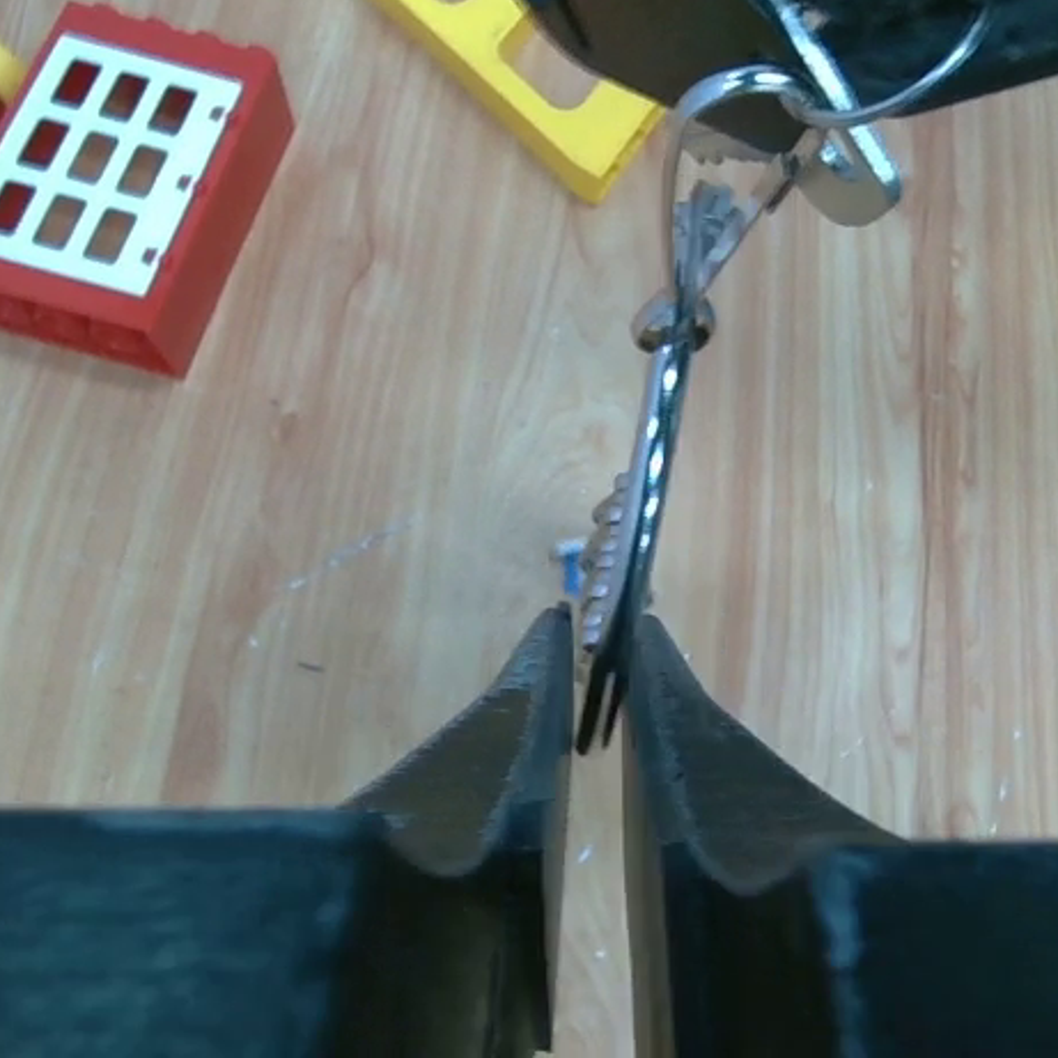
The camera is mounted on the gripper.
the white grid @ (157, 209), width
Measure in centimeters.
5.6 cm
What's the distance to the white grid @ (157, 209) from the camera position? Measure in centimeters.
27.0 cm
